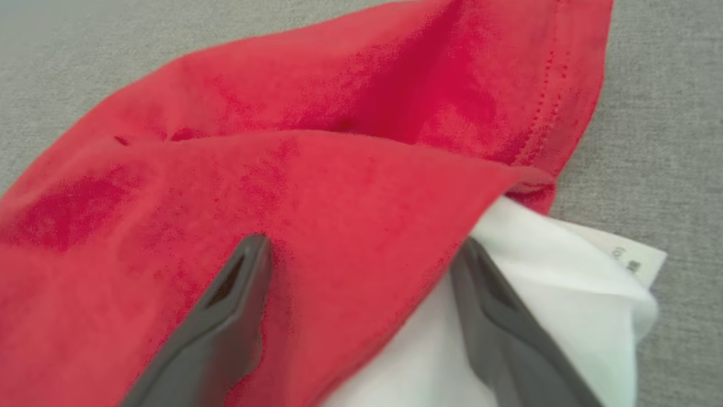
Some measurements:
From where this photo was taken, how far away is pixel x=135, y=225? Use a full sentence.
In camera coordinates, pixel x=135, y=225 has a depth of 11.2 cm.

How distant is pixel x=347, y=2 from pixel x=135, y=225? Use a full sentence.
The Euclidean distance from pixel x=135, y=225 to pixel x=347, y=2 measures 17.6 cm.

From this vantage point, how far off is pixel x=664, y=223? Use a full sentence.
The estimated depth of pixel x=664, y=223 from the camera is 13.4 cm.

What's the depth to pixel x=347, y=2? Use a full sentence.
The distance between the lens and pixel x=347, y=2 is 23.9 cm.

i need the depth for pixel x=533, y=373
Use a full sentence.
Pixel x=533, y=373 is at a depth of 7.1 cm.

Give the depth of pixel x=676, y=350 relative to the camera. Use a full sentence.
The depth of pixel x=676, y=350 is 11.7 cm.

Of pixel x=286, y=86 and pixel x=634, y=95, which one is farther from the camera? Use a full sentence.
Of pixel x=634, y=95 and pixel x=286, y=86, the one sitting further away is pixel x=634, y=95.

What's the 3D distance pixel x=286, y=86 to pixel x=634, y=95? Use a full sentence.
The distance of pixel x=286, y=86 from pixel x=634, y=95 is about 11.9 cm.

